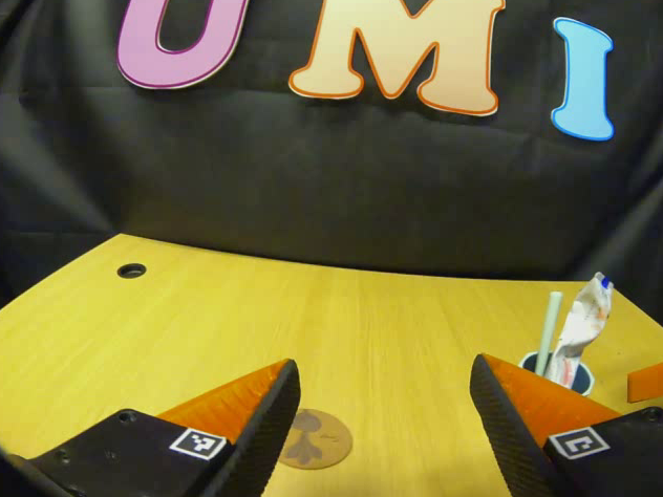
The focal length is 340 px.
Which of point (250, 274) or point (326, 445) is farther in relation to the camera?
point (250, 274)

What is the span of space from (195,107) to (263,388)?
1.688ft

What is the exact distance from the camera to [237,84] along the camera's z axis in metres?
0.459

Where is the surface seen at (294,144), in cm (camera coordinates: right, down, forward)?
(-6.4, -18.7, 51.2)

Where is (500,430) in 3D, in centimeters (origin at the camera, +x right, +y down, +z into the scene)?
(5.6, 7.6, 9.2)

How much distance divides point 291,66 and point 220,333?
0.448 metres

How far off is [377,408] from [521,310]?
0.348 meters

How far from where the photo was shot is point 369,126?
0.499 m

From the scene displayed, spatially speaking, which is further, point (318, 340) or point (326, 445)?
point (318, 340)

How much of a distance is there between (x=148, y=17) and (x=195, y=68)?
0.171 m

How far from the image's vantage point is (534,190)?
54.1cm

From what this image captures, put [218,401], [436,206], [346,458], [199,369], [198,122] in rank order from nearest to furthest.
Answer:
[218,401] < [346,458] < [199,369] < [198,122] < [436,206]

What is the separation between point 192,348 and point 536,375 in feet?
1.220

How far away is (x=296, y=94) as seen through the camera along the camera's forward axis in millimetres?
472

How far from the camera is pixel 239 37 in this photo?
417 mm

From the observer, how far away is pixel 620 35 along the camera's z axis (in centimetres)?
37.0

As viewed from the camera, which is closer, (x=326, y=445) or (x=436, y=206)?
(x=326, y=445)

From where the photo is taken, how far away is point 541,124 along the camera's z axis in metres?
0.486

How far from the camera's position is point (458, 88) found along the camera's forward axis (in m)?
0.463

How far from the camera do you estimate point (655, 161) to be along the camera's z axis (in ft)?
1.596

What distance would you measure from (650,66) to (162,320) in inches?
43.70

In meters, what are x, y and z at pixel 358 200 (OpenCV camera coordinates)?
(0.044, -0.092, 0.562)

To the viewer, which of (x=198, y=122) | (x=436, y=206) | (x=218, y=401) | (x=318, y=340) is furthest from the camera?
(x=436, y=206)
